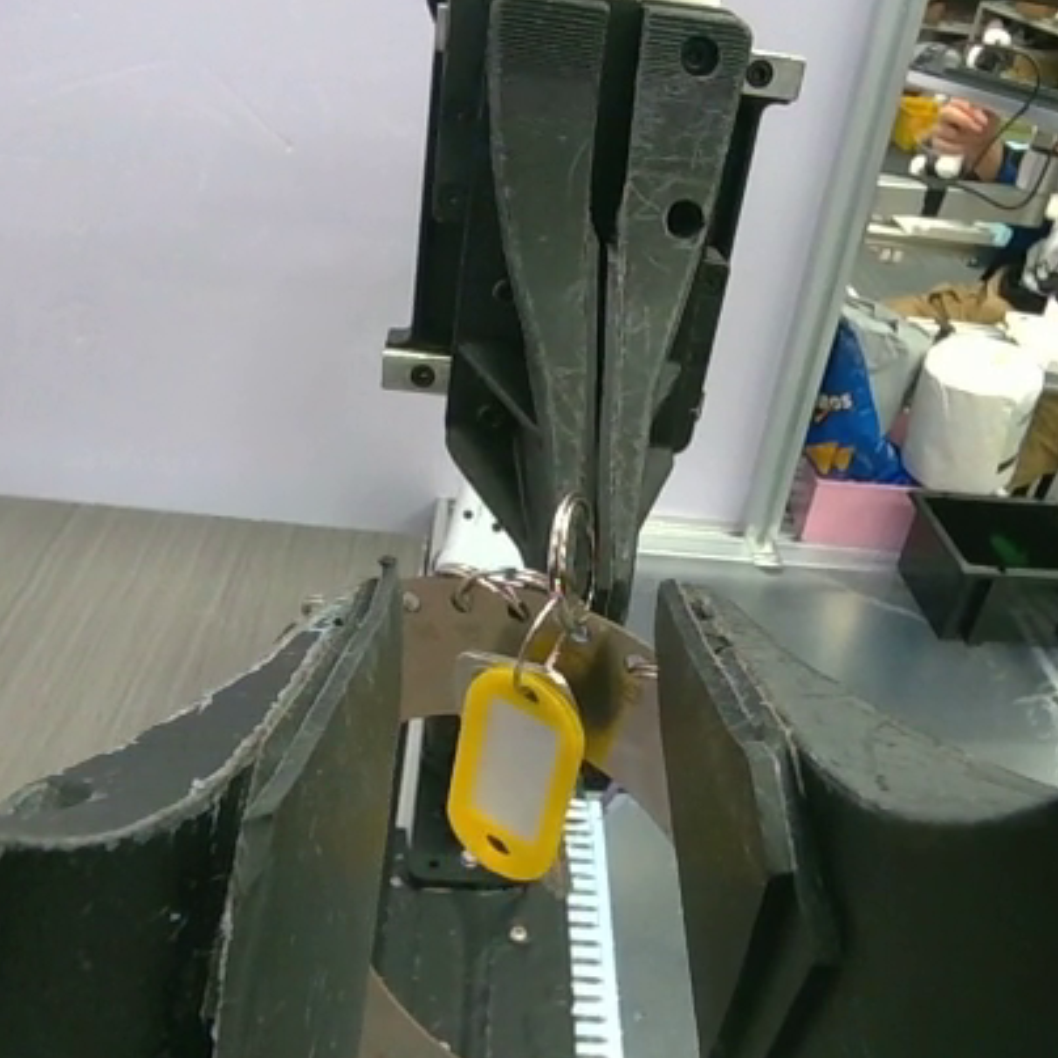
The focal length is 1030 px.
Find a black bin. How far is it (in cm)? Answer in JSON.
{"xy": [1001, 577], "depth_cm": 80.2}
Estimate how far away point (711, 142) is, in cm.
20.1
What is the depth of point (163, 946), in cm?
5.3
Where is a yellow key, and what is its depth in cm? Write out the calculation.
Pixel: (522, 734)
Edge pixels: (500, 872), (533, 665)
Apparent size = √((533 − 500)² + (872 − 665)²) = 210 px
True size ≈ 3.3 cm
Depth = focal length × true size / apparent size = 1030 × 3.3 / 210 = 16.2 cm
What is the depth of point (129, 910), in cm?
4.8
